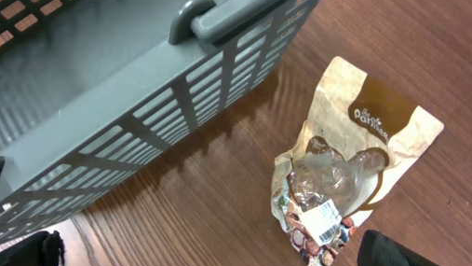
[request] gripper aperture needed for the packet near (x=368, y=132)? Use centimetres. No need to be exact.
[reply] 12cm or so.
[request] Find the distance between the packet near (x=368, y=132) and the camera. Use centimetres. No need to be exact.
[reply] Close to 33cm.
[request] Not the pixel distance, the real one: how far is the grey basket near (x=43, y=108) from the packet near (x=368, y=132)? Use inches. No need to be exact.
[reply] That's roughly 15in.
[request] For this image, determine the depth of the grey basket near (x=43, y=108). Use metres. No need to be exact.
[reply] About 0.37m from the camera.
